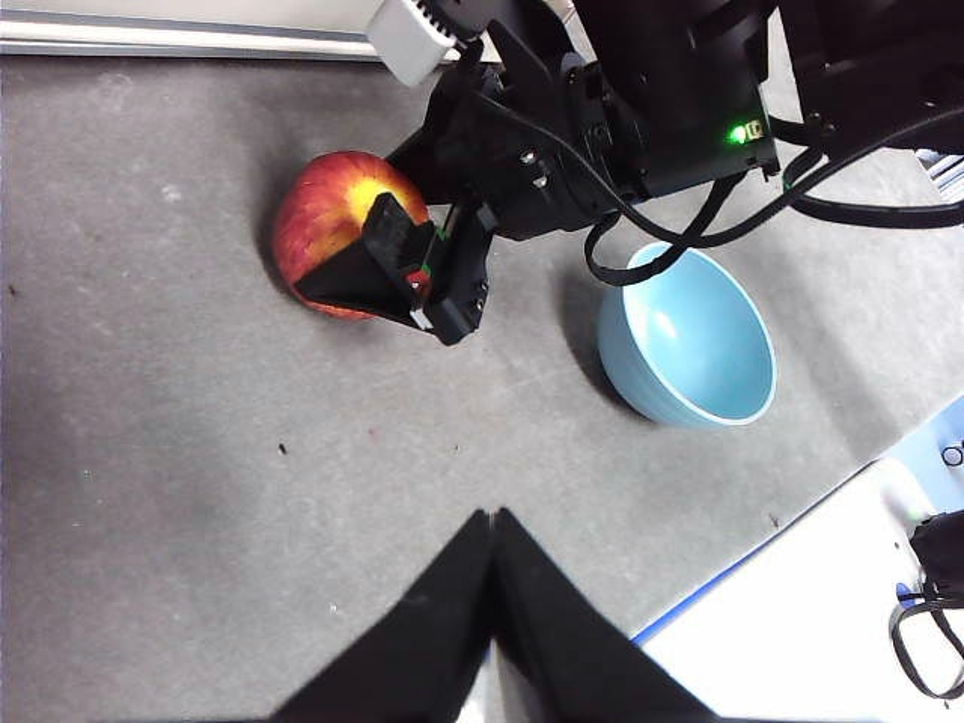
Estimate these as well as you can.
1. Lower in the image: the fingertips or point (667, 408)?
the fingertips
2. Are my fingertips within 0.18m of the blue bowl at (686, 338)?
no
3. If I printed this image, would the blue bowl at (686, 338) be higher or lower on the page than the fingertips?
higher
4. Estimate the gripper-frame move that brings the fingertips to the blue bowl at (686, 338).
right: 0.133m; down: 0.079m; forward: 0.346m
